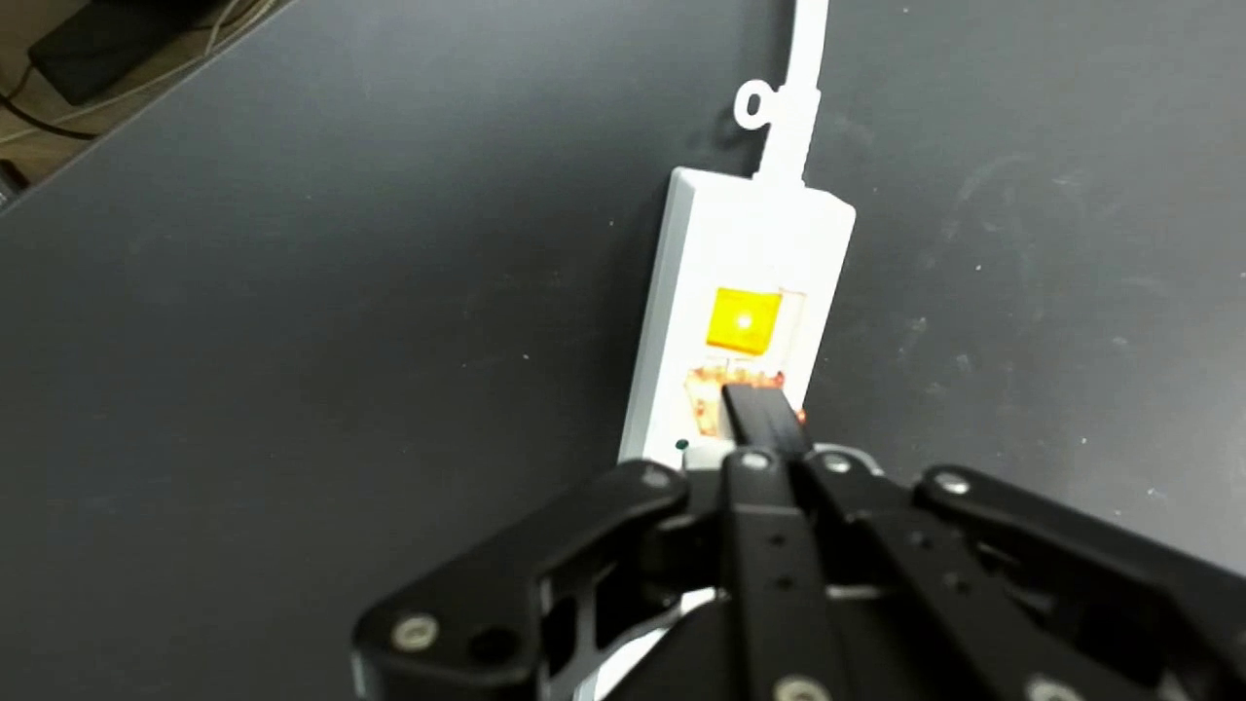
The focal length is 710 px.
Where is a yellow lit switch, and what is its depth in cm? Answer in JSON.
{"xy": [745, 320], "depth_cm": 22.7}
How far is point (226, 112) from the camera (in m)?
0.215
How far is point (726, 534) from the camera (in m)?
0.100
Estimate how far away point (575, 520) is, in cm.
10.8
